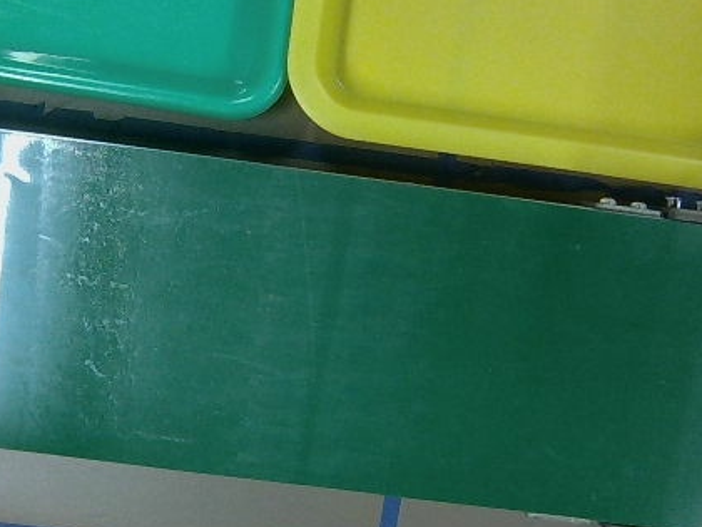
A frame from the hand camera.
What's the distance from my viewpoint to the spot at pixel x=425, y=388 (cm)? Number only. 37.1
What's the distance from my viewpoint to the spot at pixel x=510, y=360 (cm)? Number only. 37.0
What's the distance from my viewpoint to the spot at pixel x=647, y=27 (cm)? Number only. 41.4
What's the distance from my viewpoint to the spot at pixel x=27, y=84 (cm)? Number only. 38.7
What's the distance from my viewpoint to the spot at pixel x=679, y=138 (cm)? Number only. 42.1
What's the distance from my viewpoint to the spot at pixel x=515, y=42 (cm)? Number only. 41.3
